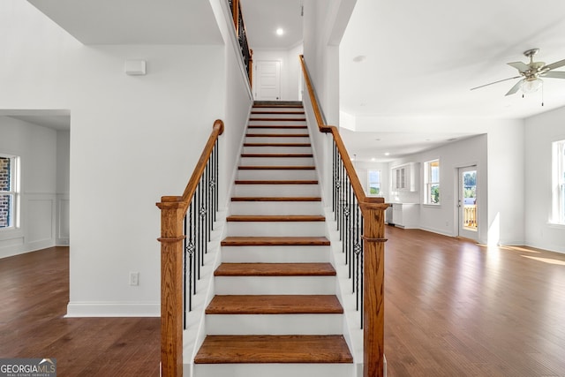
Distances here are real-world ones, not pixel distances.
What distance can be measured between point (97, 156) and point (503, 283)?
517 cm

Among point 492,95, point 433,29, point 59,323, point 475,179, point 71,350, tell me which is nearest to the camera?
point 71,350

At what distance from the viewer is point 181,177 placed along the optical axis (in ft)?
9.78

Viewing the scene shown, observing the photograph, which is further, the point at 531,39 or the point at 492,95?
the point at 492,95

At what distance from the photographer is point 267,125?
480 centimetres

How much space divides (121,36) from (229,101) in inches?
45.6

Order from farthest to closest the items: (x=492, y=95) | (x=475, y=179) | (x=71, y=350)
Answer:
(x=475, y=179) > (x=492, y=95) > (x=71, y=350)

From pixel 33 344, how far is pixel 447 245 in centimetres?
738

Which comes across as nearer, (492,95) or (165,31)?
(165,31)

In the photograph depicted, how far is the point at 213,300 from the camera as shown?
2.20 meters

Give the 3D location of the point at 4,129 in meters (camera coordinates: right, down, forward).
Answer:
(-5.33, -1.14, 5.76)

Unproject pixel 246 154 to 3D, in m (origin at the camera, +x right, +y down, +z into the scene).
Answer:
(-0.48, -0.46, 4.00)

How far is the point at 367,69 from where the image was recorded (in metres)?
4.57

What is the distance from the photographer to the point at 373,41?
12.3 ft

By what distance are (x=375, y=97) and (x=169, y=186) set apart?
448 cm

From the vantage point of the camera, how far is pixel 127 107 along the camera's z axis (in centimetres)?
298

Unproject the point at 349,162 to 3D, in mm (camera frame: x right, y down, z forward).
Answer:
(504, -194, 2270)

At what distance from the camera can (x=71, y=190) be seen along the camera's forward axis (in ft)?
9.73

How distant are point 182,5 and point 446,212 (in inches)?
349

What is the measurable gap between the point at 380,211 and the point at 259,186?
79.2 inches

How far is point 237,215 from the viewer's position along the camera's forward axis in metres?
3.09

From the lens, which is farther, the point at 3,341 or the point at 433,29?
the point at 433,29

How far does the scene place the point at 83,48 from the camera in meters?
2.97
